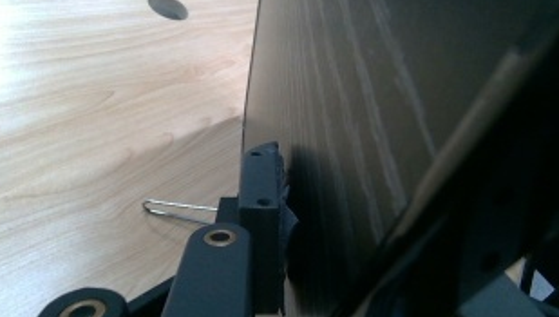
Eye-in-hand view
Would you say the thin metal clip at pixel (178, 207) lies more than 74 centimetres from where the camera is?
=> No
I'd like to know the distance between the spot at (167, 44) and the spot at (288, 274). Round it. Don't use digits.
=> Thirty-nine centimetres
Compute the depth of the spot at (198, 138) in camera coordinates. Round it. Don't use digits.
=> Thirty-six centimetres
